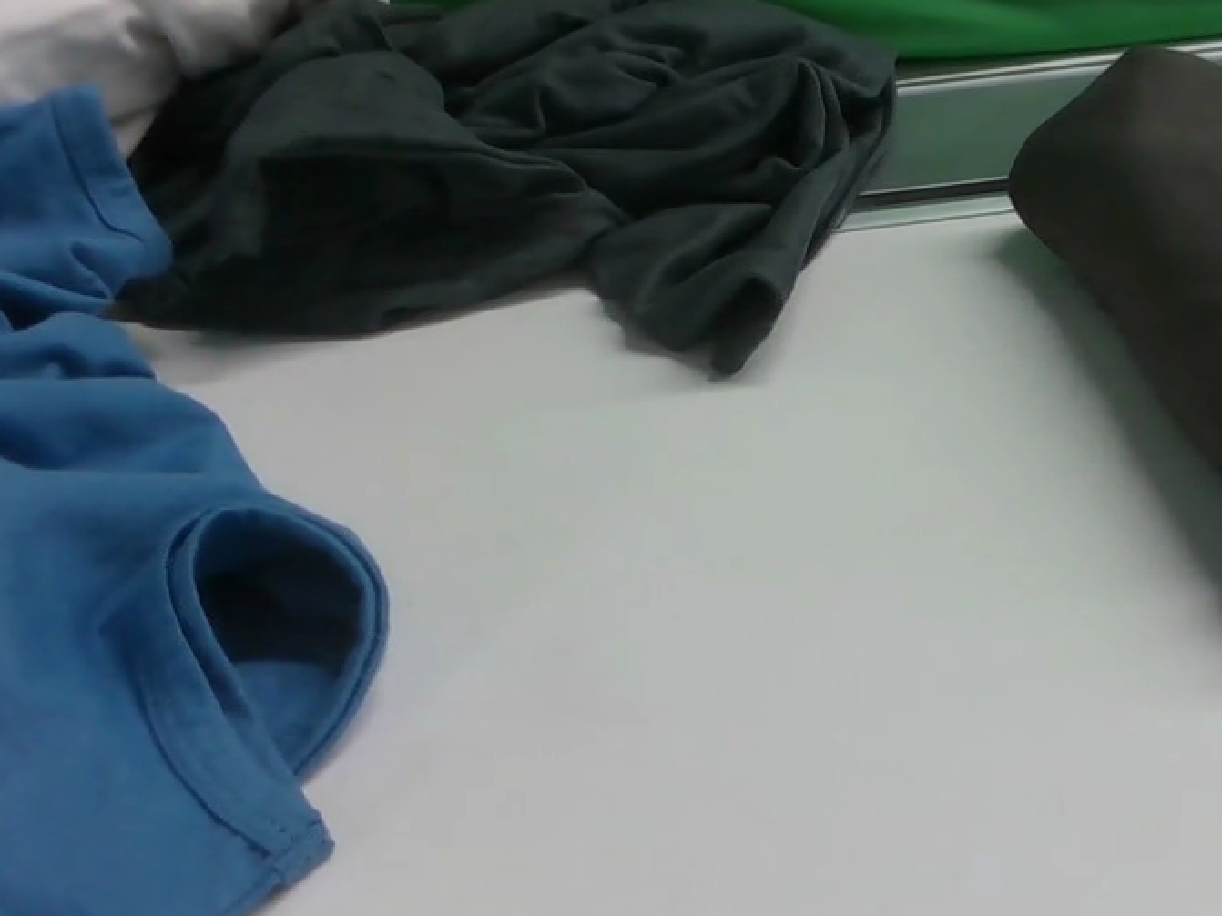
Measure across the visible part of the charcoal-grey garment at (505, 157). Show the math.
Physical span ≈ 22.9 cm
Edge pixels: (152, 128), (858, 187)
Span in the image = √((858 − 152)² + (187 − 128)²) = 708 px
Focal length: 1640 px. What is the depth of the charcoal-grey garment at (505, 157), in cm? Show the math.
Depth = focal length × physical span ÷ span in the image = 1640 × 22.9 ÷ 708 = 53.0 cm
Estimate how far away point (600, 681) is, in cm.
36.9
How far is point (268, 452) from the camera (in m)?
0.457
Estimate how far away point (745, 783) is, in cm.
33.9
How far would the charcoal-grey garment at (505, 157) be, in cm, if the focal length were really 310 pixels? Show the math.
Depth = focal length × physical span ÷ span in the image = 310 × 22.9 ÷ 708 = 10.0 cm
